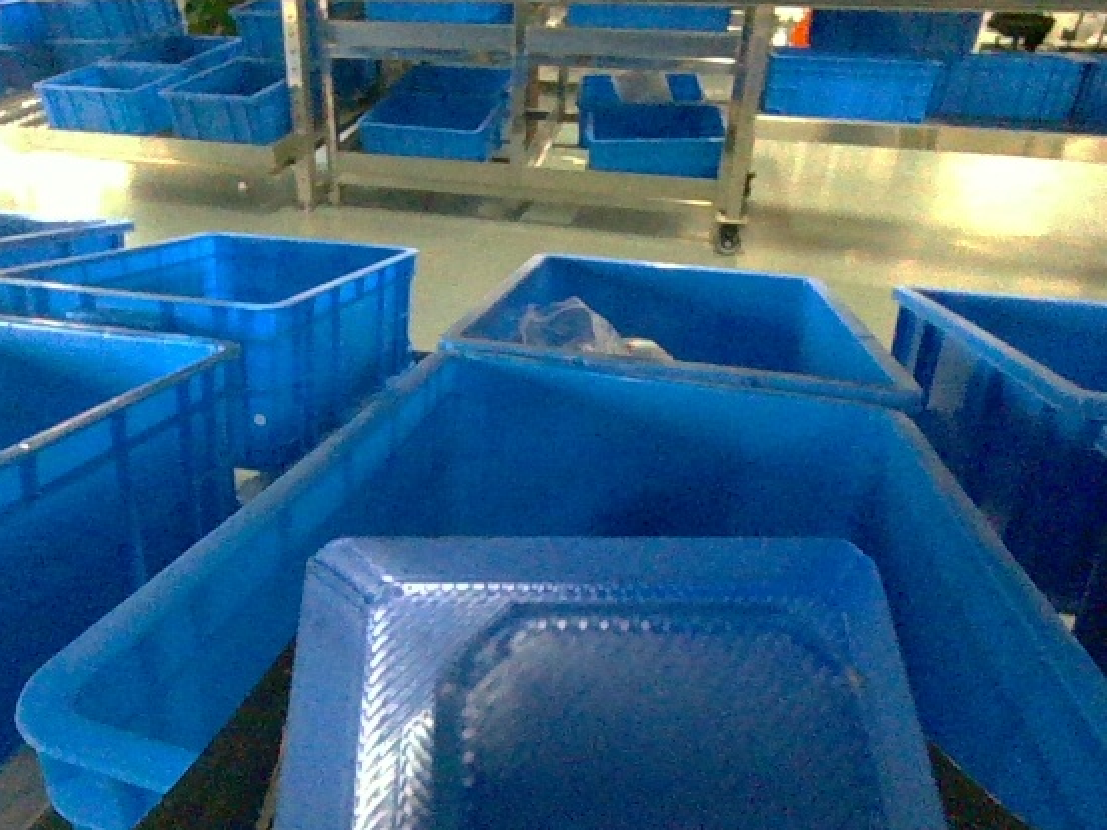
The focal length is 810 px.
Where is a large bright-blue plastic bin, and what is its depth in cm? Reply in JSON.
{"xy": [678, 301], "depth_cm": 98.8}
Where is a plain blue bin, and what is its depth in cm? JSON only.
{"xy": [24, 469], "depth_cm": 39.7}
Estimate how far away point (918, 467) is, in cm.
45.0
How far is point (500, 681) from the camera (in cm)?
6.6
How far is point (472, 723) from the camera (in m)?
0.065
